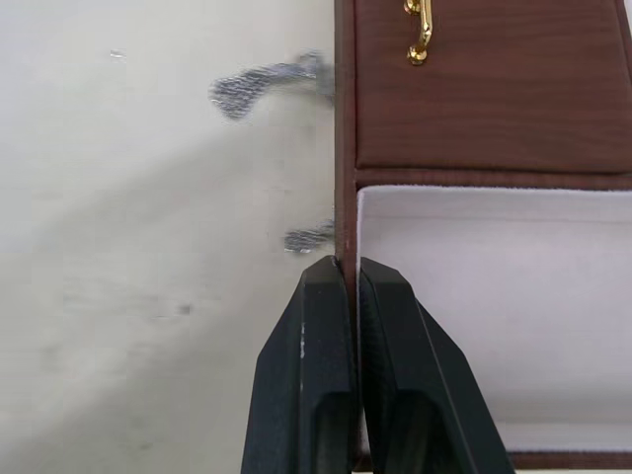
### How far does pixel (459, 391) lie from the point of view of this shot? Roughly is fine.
Roughly 0.06 meters.

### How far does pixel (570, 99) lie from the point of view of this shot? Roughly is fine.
Roughly 0.10 meters.

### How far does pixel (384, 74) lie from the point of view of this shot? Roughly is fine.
Roughly 0.10 meters.

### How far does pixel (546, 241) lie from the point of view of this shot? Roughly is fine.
Roughly 0.11 meters.

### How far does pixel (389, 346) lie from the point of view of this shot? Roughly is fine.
Roughly 0.06 meters.

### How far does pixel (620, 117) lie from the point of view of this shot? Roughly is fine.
Roughly 0.10 meters.

